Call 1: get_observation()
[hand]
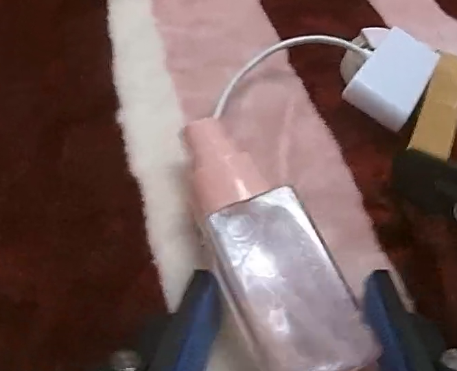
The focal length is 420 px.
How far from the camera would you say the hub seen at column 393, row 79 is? Approx. 15.7 cm
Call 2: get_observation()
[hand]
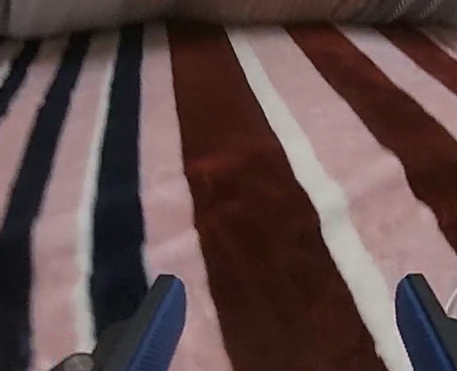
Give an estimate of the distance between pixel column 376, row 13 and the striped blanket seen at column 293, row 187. Approx. 36.5 cm
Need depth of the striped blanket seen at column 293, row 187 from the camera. Approx. 28.1 cm
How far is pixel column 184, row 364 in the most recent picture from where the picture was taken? Approx. 19.1 cm
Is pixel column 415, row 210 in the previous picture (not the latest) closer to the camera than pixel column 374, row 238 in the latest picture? Yep
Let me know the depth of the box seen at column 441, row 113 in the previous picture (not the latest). Approx. 16.0 cm
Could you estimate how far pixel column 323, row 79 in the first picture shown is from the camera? Approx. 18.0 cm
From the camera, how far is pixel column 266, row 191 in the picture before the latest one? Approx. 11.6 cm
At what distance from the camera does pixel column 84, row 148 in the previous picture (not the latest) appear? Approx. 14.1 cm
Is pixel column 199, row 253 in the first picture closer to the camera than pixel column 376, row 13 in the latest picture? Yep
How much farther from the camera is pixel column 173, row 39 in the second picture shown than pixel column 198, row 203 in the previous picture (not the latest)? 37.7 cm
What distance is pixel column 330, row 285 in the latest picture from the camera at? Approx. 22.5 cm
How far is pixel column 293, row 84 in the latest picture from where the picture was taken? Approx. 40.5 cm
